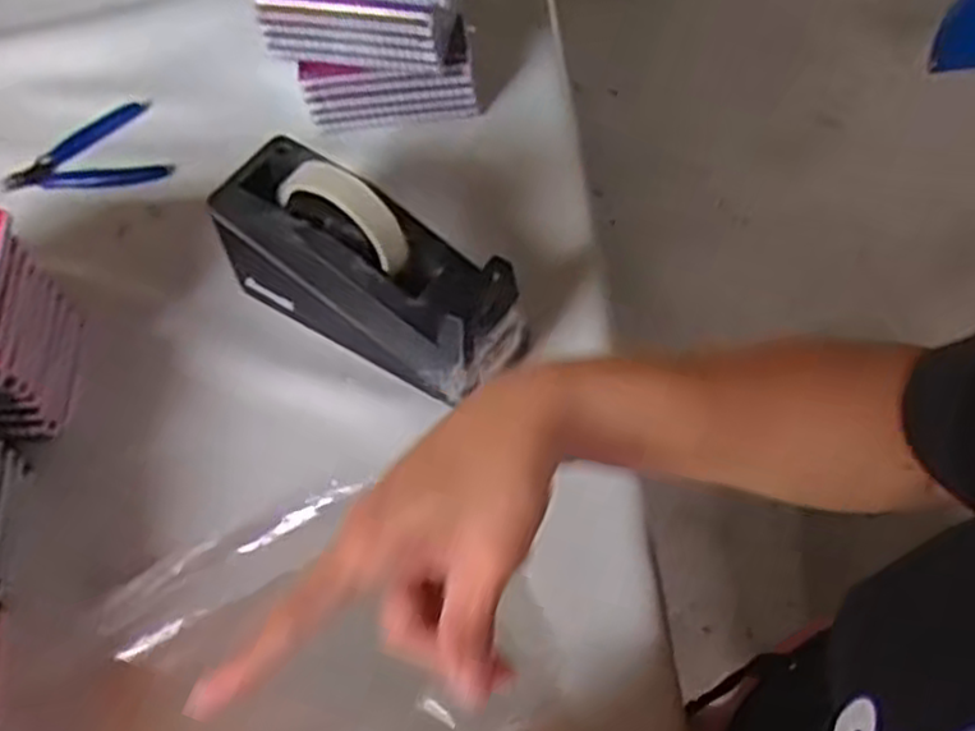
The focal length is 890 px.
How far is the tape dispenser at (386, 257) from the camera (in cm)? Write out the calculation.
Opposite edges: (221, 186), (522, 358)
True span ≈ 22.9 cm
Span in pixels = √((522 - 221)² + (358 - 186)²) = 347 px
Distance from the camera = focal length · true span / span in pixels = 890 · 22.9 / 347 = 58.7 cm
